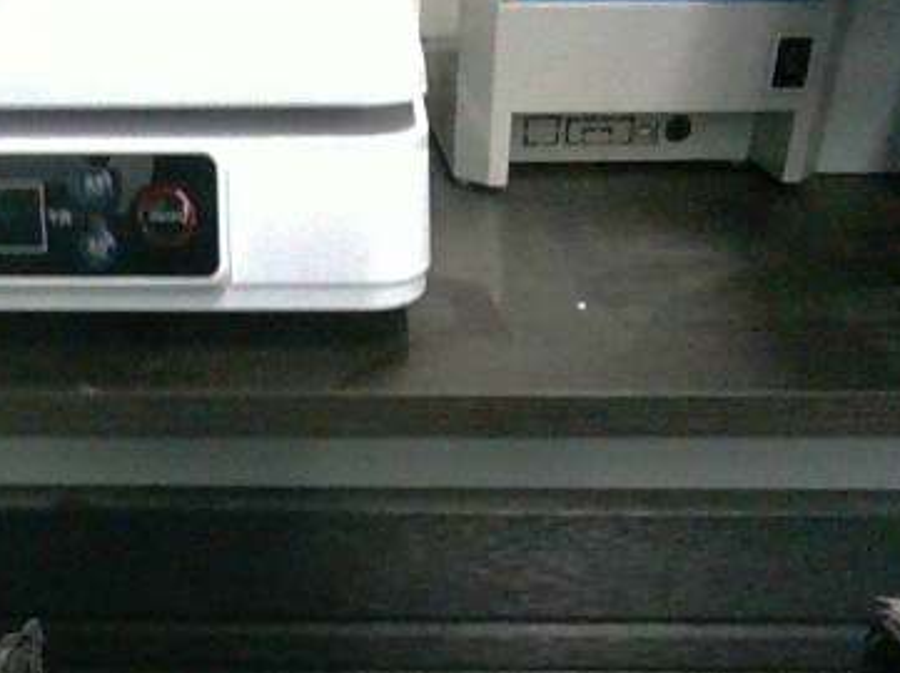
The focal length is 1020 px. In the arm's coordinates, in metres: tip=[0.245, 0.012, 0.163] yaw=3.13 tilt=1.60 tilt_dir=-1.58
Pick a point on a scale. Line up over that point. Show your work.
Scale: pixel (282, 188)
Spot straight below the gripper: below the image
Error right in the image ≈ -0.033 m
Error up in the image ≈ 0.218 m
Image right, in the arm's axes = (cos(yaw), sin(yaw)) = (cos(3.13), sin(3.13)) = (-1.000, 0.012)
Image up, in the arm's axes = (-sin(yaw), cos(yaw)) = (-0.012, -1.000)
Move = error right · image right + error up · image up = -0.033 · (-1.000, 0.012) + 0.218 · (-0.012, -1.000) = (0.030, -0.218) m
Goal = tip + move = (0.245, 0.012) + (0.030, -0.218) = (0.275, -0.206) m
Length of the move = √(0.030² + (-0.218)²) = 0.220 m
Lined up before moving (within 0.02 m)? 0.220 ≥ 0.02, so no
